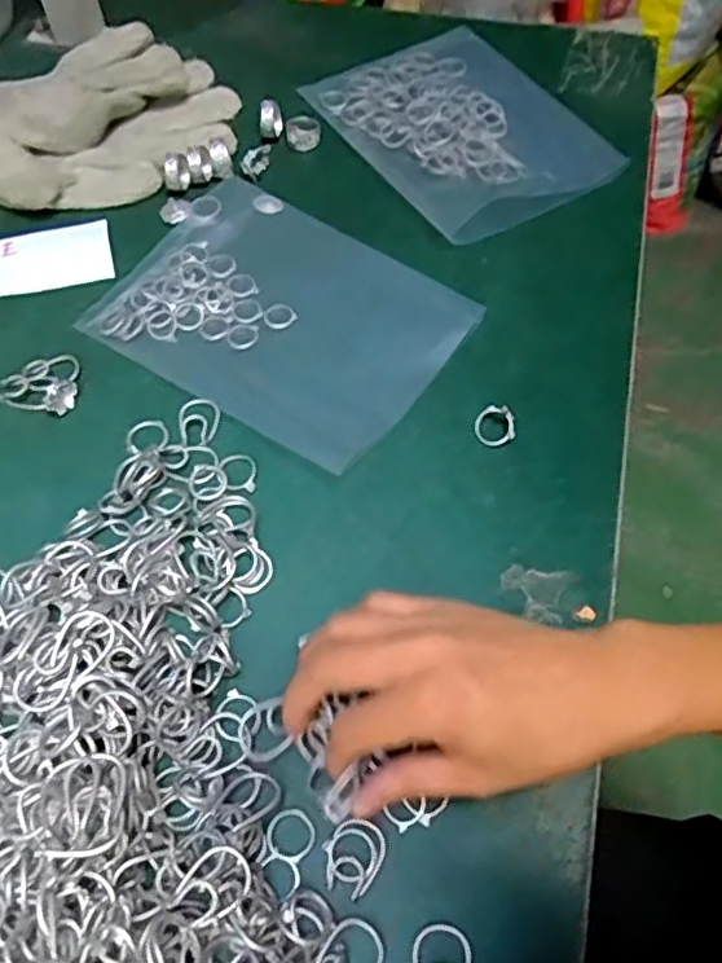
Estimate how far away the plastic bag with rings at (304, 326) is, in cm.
44.2
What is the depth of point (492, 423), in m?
0.396
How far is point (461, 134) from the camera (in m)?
0.496
